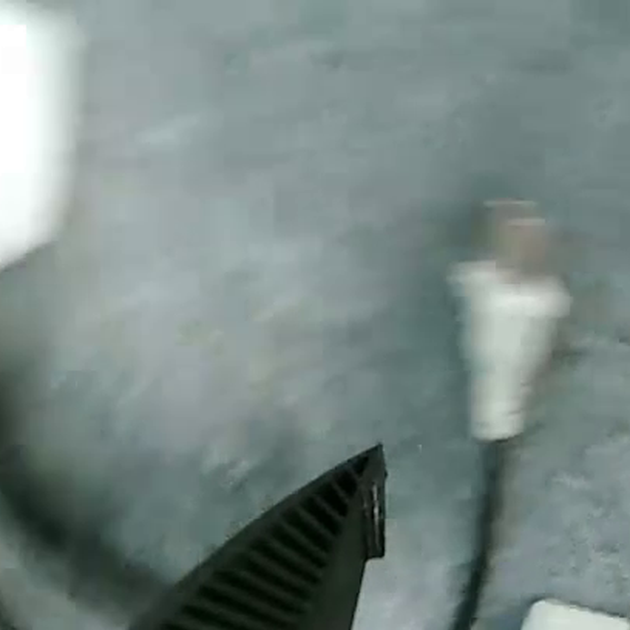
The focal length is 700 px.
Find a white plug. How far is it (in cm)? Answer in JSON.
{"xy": [516, 304], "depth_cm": 15.8}
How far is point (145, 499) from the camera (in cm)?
18.3
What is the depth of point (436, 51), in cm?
13.7
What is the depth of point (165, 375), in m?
0.169
